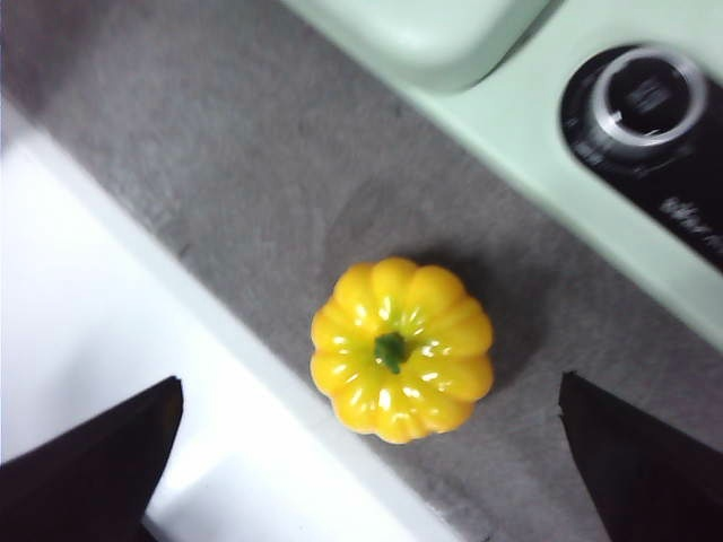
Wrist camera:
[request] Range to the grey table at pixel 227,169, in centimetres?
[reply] 28.4 cm from the camera.
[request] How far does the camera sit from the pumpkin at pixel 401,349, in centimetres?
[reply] It's 20.6 cm away.
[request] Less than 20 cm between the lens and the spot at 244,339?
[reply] no
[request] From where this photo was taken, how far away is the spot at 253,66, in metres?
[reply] Roughly 0.280 m from the viewpoint.
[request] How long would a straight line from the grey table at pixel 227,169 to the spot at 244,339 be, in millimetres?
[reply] Around 95 mm.
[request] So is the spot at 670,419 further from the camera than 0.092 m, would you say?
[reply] yes
